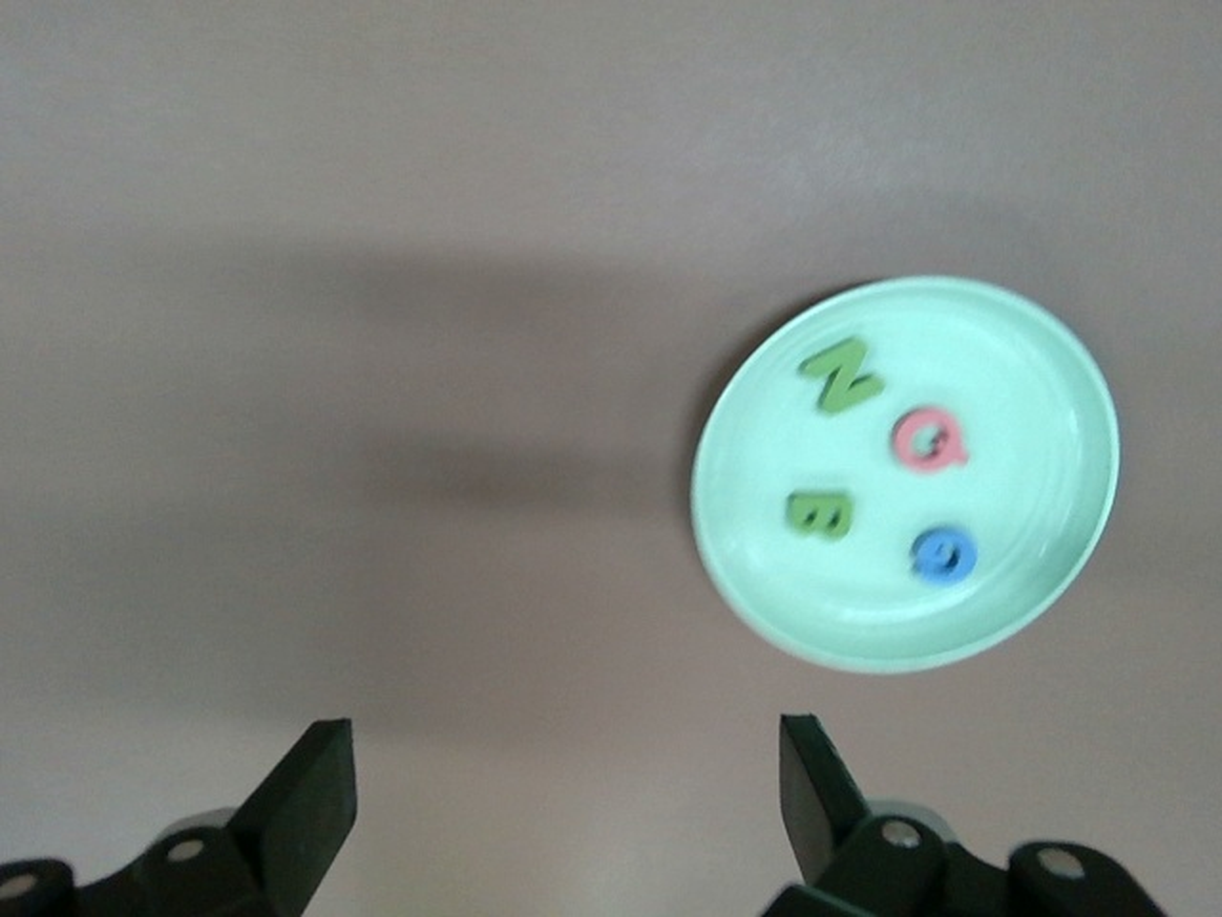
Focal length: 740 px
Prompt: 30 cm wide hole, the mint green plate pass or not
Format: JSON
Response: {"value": true}

